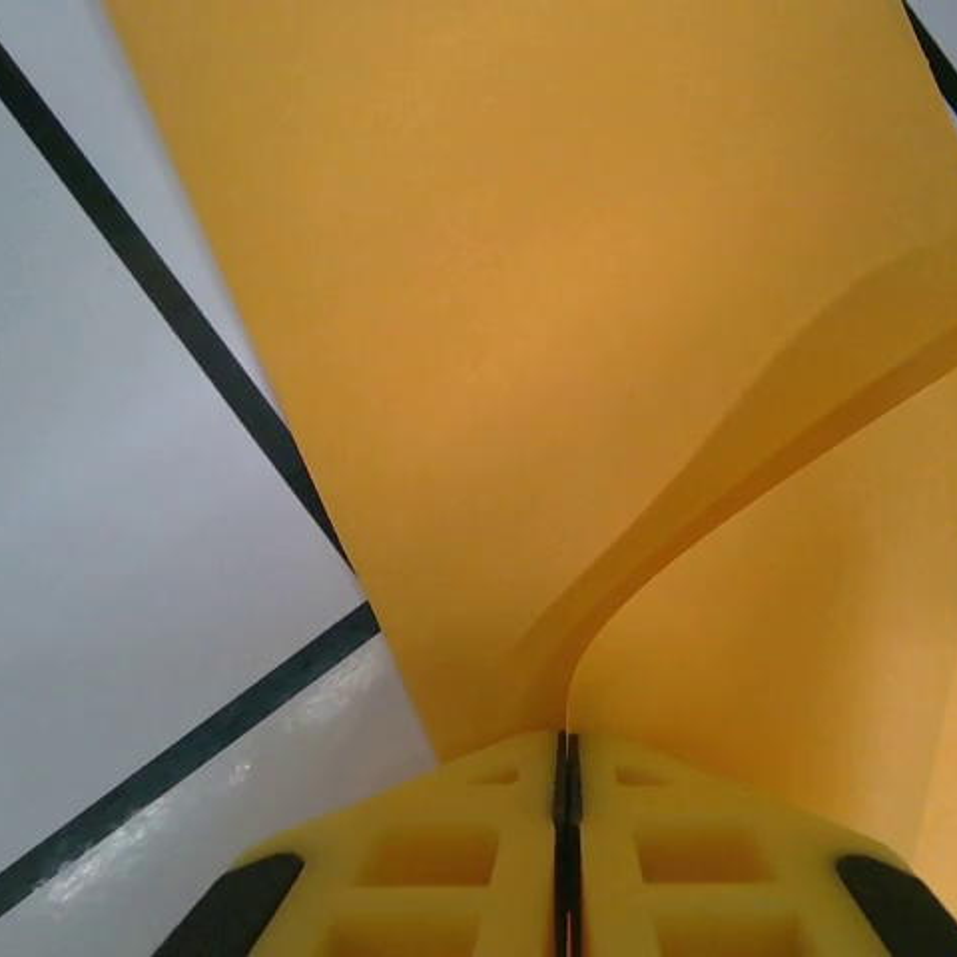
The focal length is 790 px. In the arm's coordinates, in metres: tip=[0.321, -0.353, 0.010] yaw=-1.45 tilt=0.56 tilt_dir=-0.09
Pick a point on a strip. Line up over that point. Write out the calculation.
Strip: pixel (347, 637)
Where the gripper would land: (568, 766)
Gap right in the image ≈ -0.026 m
Gap up in the image ≈ 0.015 m
Image right, in the arm's axes = (cos(yaw), sin(yaw)) = (cos(-1.45), sin(-1.45)) = (0.121, -0.993)
Image up, in the arm's axes = (-sin(yaw), cos(yaw)) = (0.993, 0.121)
Move = gap right × image right + gap up × image up = -0.026 × (0.121, -0.993) + 0.015 × (0.993, 0.121) = (0.012, 0.028) m
Target = tip + move = (0.321, -0.353) + (0.012, 0.028) = (0.333, -0.325) m
Length of the move = √(0.012² + 0.028²) = 0.030 m
Lined up before the move (within 0.02 m)? 0.030 ≥ 0.02, so no
